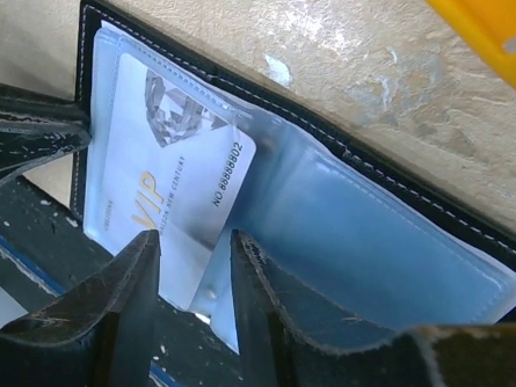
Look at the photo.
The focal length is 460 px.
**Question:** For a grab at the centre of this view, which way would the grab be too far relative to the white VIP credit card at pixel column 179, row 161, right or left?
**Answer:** right

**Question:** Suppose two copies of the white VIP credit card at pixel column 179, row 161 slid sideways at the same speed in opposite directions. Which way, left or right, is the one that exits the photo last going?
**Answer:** right

